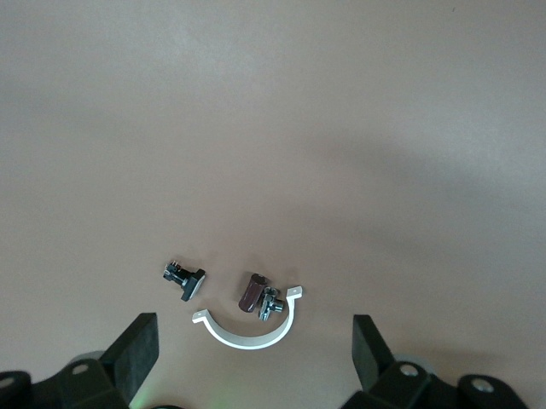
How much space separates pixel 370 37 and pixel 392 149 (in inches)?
6.15

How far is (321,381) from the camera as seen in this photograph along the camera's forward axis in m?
0.631

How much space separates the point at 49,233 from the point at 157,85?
31.9cm

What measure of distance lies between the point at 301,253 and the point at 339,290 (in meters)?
0.096

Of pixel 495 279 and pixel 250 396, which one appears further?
pixel 250 396

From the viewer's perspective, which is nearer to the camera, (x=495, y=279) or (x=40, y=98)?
(x=40, y=98)

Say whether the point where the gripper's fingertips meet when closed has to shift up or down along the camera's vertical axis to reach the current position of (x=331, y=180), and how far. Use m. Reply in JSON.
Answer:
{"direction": "up", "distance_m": 0.105}

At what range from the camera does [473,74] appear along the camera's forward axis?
44.9 cm

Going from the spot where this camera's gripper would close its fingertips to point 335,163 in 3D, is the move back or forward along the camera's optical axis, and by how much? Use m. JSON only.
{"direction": "forward", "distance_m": 0.333}

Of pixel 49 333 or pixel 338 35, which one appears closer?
pixel 338 35

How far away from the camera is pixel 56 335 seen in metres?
0.624

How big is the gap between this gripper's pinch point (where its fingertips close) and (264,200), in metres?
0.364

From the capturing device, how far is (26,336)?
2.059 feet

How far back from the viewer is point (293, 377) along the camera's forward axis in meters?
0.630

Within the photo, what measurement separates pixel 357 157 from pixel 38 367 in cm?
72.8

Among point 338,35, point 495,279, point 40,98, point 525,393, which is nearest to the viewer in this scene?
point 338,35

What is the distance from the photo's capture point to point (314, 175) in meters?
0.504

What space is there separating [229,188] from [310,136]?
0.149 meters

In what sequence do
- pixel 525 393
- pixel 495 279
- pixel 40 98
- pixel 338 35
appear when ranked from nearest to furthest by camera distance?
pixel 338 35 < pixel 40 98 < pixel 495 279 < pixel 525 393

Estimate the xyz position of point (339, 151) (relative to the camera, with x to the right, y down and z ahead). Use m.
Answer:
(0.094, -0.085, 0.491)

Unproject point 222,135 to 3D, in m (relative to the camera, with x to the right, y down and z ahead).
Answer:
(-0.080, -0.108, 0.492)

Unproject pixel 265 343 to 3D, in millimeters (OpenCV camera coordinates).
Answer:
(-18, 241, 584)

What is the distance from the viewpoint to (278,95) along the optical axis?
1.542 ft

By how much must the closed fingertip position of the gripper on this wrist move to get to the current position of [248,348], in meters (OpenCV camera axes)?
(-0.038, 0.189, 0.423)

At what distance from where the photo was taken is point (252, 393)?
2.127 feet

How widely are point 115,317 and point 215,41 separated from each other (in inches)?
19.86

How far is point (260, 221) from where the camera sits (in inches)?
20.97
